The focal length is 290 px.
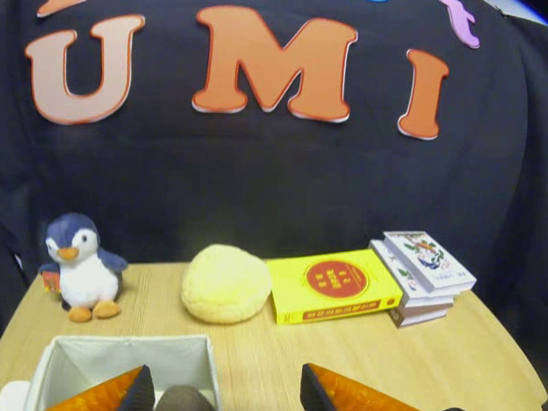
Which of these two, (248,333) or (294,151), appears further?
(294,151)

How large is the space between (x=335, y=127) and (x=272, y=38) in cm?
29.1

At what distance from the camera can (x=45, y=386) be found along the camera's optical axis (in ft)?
0.578

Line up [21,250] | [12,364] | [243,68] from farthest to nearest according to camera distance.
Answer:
[21,250] → [243,68] → [12,364]

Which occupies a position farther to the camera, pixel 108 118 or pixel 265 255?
pixel 265 255

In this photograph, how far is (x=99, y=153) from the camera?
0.640m

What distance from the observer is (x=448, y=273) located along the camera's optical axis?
60.3cm

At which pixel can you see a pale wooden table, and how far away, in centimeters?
(435, 359), 45.3 centimeters

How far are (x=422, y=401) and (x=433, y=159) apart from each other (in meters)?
0.739

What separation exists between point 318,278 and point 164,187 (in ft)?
1.469

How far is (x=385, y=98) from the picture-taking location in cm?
69.3

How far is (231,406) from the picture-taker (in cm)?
33.4

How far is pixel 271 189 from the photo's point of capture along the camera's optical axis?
0.747 meters

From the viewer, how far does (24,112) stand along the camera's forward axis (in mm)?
551

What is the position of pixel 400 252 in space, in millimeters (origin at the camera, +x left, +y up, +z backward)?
(-328, -123, -695)

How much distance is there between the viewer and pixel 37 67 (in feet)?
1.623

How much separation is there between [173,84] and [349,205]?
56.8cm

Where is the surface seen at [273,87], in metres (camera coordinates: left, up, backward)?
(-0.008, 0.314, -0.626)
